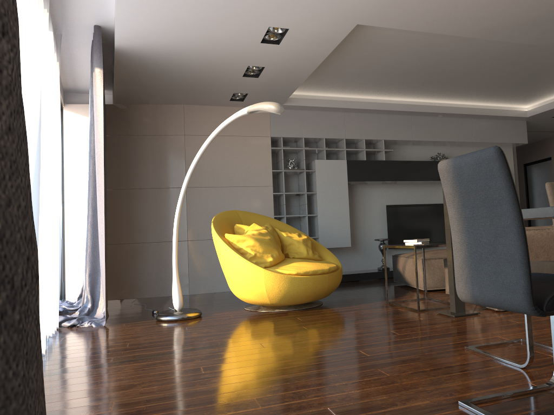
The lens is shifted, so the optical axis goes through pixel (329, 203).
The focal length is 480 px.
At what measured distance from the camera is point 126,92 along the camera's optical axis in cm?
569

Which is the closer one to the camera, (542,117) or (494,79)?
(494,79)

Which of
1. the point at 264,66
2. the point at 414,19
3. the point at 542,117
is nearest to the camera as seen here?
the point at 414,19

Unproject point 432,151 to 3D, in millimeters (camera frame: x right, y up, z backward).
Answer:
(1729, 863, -8012)

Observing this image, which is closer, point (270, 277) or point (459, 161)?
point (459, 161)

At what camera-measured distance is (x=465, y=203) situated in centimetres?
177

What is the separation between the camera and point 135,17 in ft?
12.5

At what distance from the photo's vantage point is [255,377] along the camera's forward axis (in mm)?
2378

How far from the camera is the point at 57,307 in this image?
4008 mm

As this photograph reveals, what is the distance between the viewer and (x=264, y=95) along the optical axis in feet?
20.0

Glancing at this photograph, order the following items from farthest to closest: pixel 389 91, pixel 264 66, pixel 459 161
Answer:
pixel 389 91, pixel 264 66, pixel 459 161

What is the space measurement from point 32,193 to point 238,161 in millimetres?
3918

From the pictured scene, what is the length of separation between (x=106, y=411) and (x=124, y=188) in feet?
14.9

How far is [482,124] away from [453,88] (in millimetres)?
1412

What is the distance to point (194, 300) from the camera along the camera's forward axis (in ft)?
18.1

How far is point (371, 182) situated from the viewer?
7.30 metres

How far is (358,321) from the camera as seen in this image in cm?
375

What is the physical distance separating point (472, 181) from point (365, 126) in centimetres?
560

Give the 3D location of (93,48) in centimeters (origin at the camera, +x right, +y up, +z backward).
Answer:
(-220, 144, -444)

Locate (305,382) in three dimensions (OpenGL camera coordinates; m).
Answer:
(-0.11, -0.85, -2.26)

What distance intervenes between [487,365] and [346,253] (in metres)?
4.97

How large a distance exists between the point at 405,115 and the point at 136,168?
158 inches

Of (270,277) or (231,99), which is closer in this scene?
(270,277)
